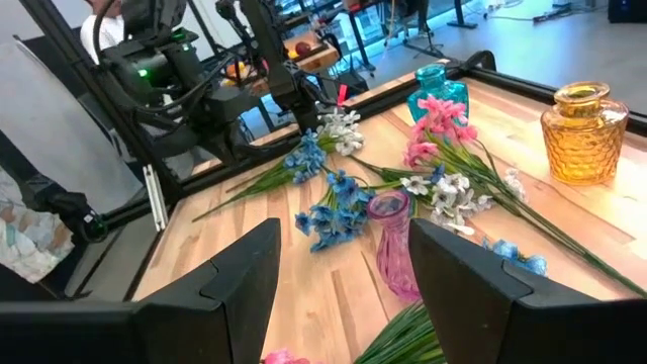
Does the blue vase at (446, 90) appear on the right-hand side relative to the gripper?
yep
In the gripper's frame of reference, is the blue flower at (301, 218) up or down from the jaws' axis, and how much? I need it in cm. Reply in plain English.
In the gripper's frame, the vertical correction needed to align with the blue flower at (301, 218) is 14.0 cm down.
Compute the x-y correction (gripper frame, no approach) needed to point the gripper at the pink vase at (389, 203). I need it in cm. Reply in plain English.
To line the gripper up with the pink vase at (389, 203) in its own frame, it should move 4.9 cm right and 6.7 cm down.
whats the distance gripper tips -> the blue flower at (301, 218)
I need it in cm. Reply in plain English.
The gap from the gripper tips to the blue flower at (301, 218) is around 31.6 cm.
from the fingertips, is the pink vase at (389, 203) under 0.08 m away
nope
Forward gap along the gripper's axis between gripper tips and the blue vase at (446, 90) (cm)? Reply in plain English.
In the pointing direction, the distance still to close between the jaws and the blue vase at (446, 90) is 39.9 cm.
